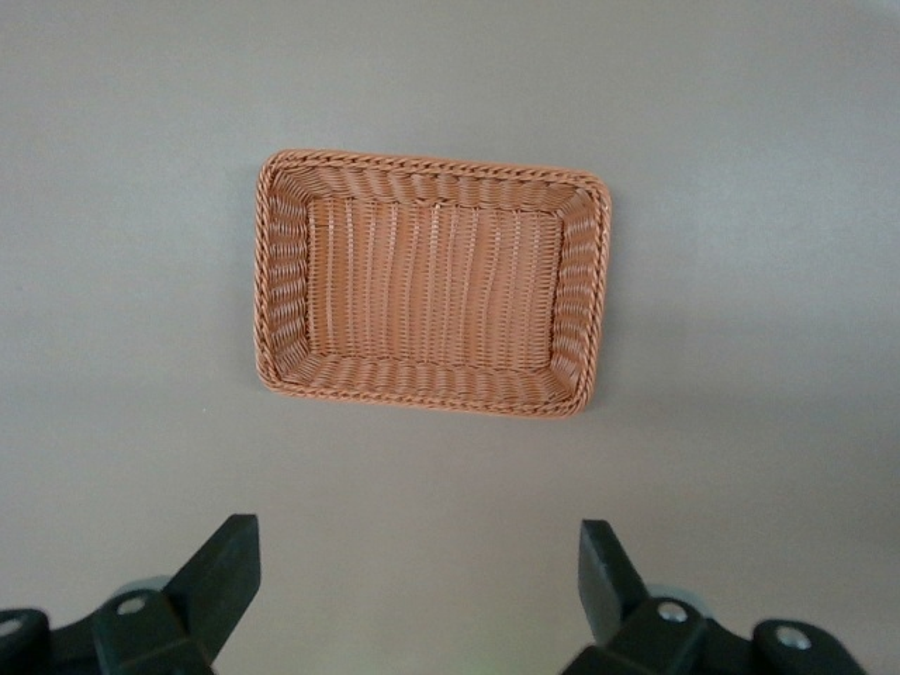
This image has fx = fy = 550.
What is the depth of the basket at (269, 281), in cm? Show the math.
Actual size ≈ 34.6 cm
Opposite edges: (256, 269), (603, 297)
Size in the image = √((603 − 256)² + (297 − 269)²) = 348 px
Depth = focal length × actual size ÷ size in the image = 550 × 34.6 ÷ 348 = 54.7 cm
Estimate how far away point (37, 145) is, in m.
0.586
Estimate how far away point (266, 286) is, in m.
0.545
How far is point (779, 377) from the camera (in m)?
0.606
